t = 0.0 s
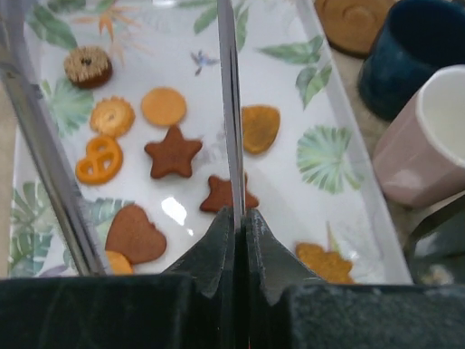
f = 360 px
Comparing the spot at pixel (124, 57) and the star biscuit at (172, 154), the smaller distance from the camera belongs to the star biscuit at (172, 154).
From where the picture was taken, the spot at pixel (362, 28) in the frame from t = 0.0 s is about 39.5 cm away.
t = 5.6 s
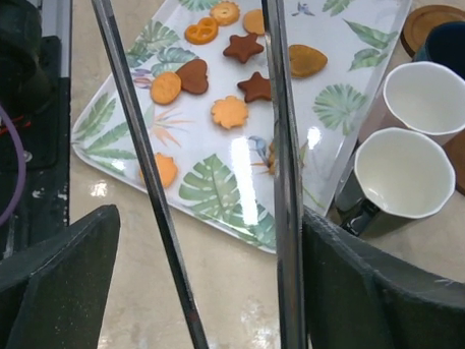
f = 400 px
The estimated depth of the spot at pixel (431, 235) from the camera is 44.2 cm.
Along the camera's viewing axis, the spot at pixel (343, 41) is 53.8 cm out.
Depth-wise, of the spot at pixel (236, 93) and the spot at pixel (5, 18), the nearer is the spot at pixel (5, 18).
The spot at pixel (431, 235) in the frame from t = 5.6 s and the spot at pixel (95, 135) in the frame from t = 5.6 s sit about 39.7 cm from each other.
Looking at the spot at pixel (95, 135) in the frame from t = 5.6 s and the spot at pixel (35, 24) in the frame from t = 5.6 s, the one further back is the spot at pixel (95, 135) in the frame from t = 5.6 s.
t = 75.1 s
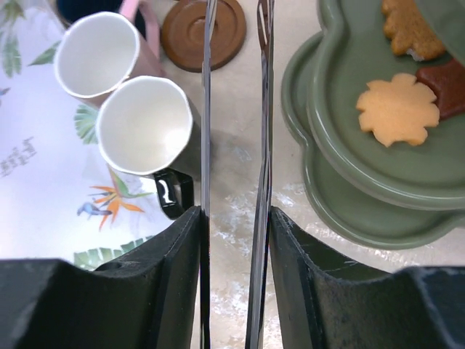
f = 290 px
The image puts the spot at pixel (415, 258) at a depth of 27.9 cm.
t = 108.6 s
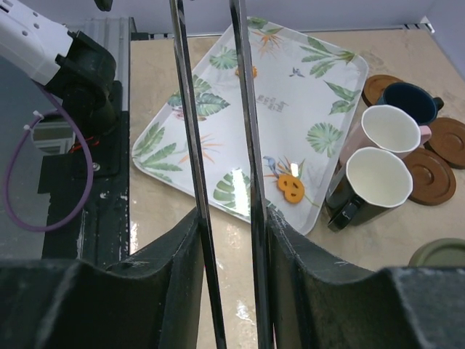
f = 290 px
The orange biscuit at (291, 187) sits 44.4 cm from the camera.
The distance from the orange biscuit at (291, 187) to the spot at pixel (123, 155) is 27.1 cm.
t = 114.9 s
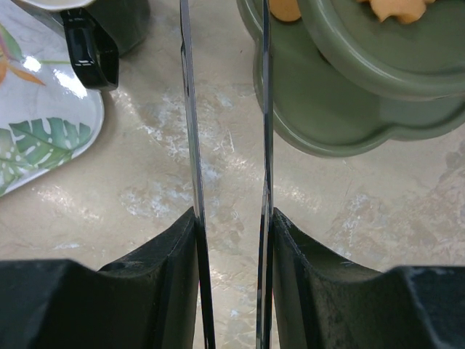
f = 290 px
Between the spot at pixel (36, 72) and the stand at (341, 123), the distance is 28.7 cm.
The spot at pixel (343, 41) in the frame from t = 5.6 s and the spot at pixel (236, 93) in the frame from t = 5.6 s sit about 16.6 cm from each other.
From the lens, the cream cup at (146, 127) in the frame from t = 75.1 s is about 25.1 cm away.
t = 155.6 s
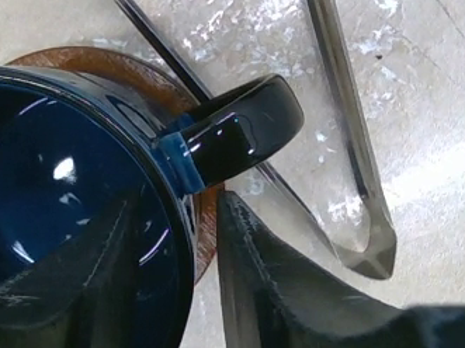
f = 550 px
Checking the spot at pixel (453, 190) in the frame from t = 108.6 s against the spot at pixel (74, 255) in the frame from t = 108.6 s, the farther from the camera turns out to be the spot at pixel (453, 190) in the frame from t = 108.6 s.
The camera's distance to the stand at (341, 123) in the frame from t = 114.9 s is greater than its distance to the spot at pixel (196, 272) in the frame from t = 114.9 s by 16.9 cm.
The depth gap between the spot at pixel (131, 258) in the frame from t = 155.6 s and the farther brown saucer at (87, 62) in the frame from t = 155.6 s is 6.9 cm.
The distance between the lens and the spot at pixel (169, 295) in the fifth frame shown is 7.2 cm.
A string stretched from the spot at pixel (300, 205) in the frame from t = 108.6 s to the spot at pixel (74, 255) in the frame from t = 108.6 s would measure 32.6 cm.
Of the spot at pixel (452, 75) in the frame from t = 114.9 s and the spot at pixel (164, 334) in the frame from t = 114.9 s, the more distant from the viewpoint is the spot at pixel (452, 75) in the frame from t = 114.9 s.
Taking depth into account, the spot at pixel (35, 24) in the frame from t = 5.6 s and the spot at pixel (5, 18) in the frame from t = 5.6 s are 3.2 cm apart.
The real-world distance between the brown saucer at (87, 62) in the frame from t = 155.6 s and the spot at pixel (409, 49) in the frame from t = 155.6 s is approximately 11.5 cm.
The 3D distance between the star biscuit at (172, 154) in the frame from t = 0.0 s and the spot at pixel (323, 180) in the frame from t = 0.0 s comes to 13.7 cm.
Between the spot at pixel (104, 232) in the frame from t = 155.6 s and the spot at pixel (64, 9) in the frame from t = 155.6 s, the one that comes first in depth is the spot at pixel (104, 232) in the frame from t = 155.6 s.
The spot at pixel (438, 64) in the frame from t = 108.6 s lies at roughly 63.5 cm from the camera.
